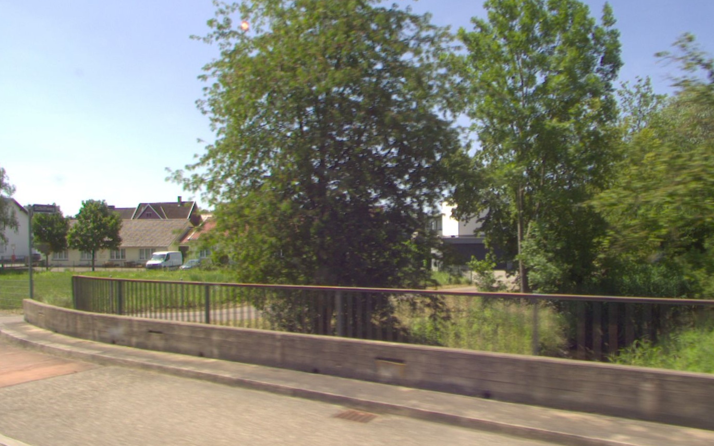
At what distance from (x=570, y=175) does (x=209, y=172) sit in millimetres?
17656

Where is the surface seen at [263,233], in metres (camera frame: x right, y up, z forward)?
(-1.77, -0.20, 9.80)

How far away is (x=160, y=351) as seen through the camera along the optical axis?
7.31m

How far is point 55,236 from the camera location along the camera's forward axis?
204 feet

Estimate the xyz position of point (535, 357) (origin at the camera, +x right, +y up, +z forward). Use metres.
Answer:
(6.64, -4.79, 18.56)

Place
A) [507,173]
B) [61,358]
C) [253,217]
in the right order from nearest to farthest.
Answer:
[61,358] < [253,217] < [507,173]

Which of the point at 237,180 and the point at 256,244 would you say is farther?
the point at 237,180

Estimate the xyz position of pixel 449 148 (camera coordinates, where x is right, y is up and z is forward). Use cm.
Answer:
(209, 161, 1157)

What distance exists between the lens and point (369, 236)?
34.6 feet

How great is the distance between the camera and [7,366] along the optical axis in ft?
23.4

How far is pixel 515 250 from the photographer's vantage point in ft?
84.4

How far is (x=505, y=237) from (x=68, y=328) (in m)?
19.9

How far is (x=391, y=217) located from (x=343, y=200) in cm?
111

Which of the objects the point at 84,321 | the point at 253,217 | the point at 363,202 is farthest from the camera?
the point at 363,202

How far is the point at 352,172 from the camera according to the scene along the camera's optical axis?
10.3 m

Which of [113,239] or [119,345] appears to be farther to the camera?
[113,239]

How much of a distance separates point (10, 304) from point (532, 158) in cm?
2215

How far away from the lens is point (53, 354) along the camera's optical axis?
7.83 m

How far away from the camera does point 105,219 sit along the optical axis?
60.4 meters

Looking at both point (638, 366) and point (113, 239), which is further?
point (113, 239)

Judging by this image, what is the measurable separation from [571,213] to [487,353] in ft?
34.6

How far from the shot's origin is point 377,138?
9.62 m

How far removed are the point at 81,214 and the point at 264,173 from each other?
57.2 meters
